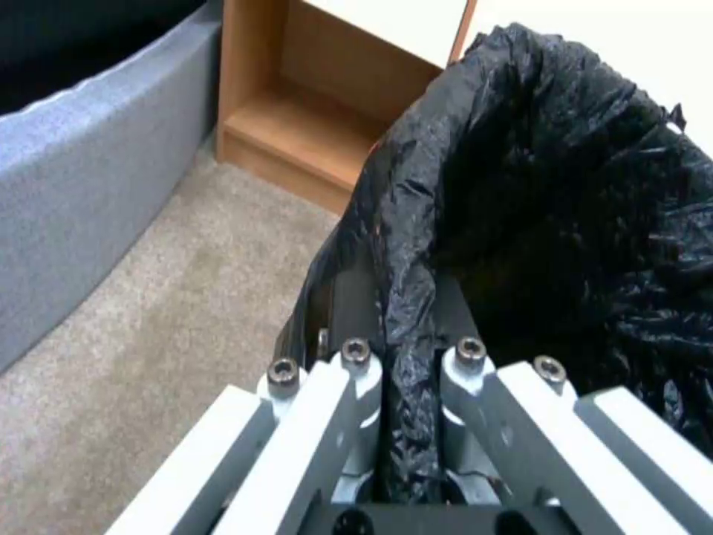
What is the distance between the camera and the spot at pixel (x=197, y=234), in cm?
60.0 cm.

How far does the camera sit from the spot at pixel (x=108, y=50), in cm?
46.9 cm.

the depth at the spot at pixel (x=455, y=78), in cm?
14.2 cm.

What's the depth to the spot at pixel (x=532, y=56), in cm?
15.6 cm.

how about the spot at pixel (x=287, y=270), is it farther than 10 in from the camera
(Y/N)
Y.

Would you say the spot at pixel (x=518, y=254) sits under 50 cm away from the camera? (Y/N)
Y.

